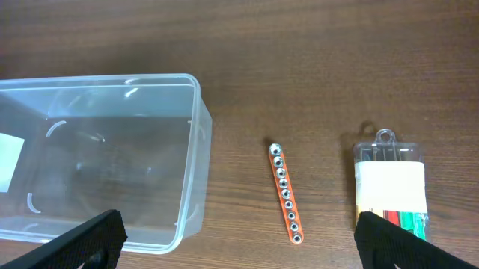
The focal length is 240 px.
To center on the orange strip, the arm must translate right.
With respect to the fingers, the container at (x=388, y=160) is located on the right.
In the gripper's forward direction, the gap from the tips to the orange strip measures 17 centimetres.
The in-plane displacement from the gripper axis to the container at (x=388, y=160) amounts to 17 centimetres right and 7 centimetres down.
